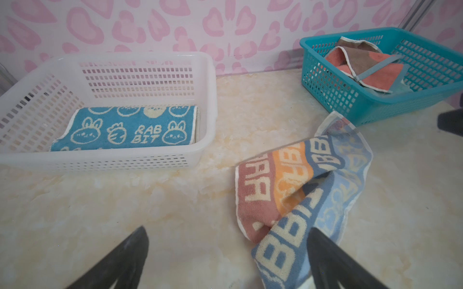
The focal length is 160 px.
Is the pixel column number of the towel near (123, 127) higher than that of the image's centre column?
No
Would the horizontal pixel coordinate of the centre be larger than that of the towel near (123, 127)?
Yes
